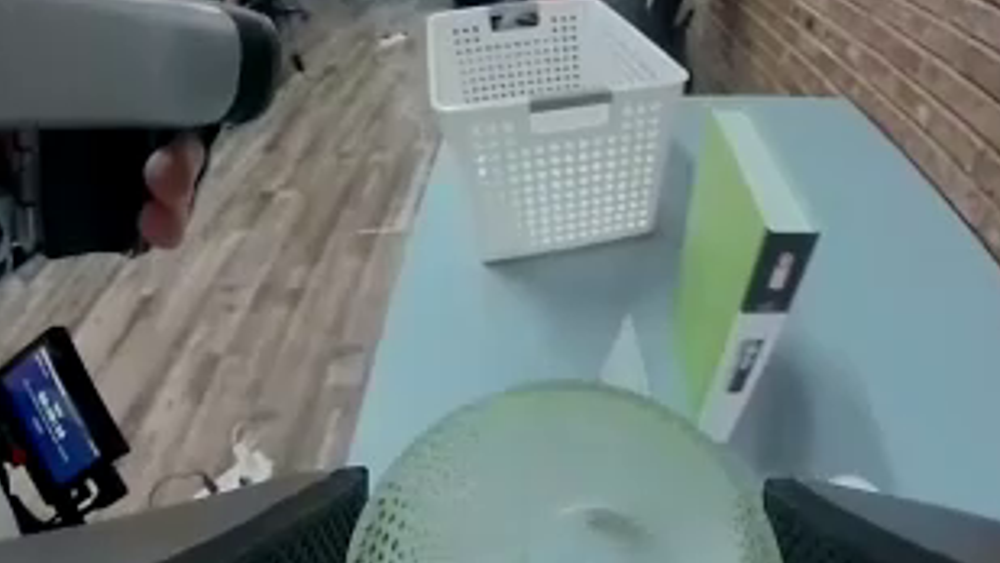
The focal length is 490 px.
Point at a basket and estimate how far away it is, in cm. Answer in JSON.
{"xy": [551, 95], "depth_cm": 44.0}
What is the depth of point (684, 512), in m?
0.074
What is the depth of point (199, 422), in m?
1.186
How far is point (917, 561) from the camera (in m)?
0.045
